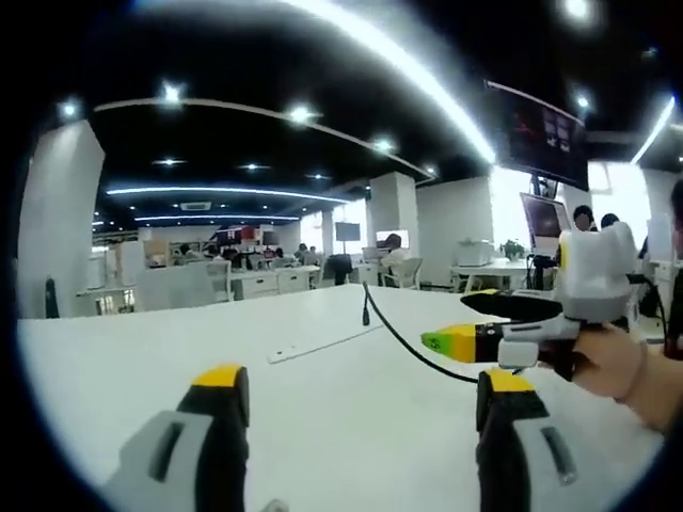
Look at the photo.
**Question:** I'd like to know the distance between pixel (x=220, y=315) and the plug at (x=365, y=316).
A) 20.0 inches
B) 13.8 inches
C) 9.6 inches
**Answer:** A

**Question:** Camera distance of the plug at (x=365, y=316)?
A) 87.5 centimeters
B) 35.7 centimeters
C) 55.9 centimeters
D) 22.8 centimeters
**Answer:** C

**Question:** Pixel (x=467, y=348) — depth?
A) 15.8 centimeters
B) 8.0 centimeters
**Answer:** A

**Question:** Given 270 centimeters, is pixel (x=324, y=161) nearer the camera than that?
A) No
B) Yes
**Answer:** A

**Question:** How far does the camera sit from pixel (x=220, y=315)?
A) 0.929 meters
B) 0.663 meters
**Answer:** B

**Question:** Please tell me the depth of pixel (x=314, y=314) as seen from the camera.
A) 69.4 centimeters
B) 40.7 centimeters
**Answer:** A

